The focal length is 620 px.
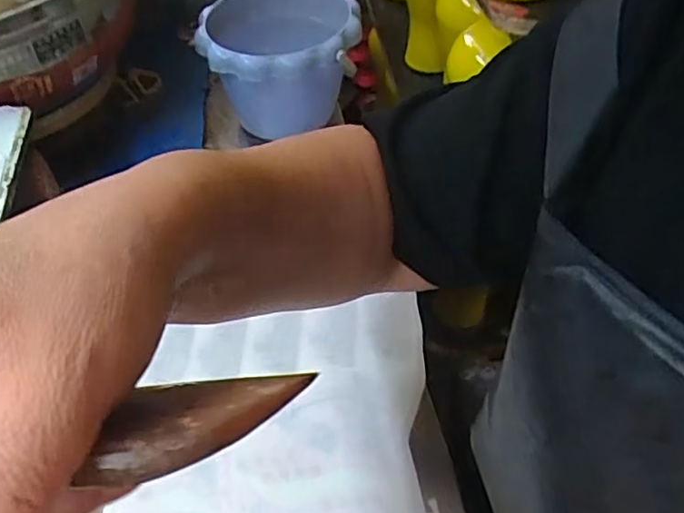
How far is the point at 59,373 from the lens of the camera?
0.130 meters

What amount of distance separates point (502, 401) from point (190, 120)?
1.762ft

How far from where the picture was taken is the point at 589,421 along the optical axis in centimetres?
24.6

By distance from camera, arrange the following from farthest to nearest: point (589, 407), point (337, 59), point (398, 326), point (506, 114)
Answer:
1. point (337, 59)
2. point (398, 326)
3. point (506, 114)
4. point (589, 407)

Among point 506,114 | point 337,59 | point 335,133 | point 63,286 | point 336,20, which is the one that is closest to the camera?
point 63,286

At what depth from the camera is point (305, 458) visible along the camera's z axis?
42.3 centimetres

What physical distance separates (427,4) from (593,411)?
0.684m

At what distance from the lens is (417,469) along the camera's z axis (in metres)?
0.417

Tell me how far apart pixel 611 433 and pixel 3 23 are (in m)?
0.474

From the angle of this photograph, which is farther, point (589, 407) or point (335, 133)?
point (335, 133)

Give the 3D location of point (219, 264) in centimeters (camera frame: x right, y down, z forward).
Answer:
(-4.4, 0.3, 21.8)

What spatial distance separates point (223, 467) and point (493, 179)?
263 millimetres

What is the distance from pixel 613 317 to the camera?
9.26 inches

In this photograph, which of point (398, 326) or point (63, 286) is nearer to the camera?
point (63, 286)

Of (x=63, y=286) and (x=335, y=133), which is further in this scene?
(x=335, y=133)

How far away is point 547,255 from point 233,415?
5.97 inches

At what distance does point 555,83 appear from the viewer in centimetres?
26.4

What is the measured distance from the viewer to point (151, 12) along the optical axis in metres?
0.791

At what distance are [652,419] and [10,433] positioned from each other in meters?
0.208

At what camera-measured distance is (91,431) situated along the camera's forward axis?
0.437 feet

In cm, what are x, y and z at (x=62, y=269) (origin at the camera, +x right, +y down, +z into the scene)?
(-6.6, 0.3, 14.0)

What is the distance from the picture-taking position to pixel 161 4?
0.832 metres

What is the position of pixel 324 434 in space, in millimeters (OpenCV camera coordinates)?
(-13, 124, 433)
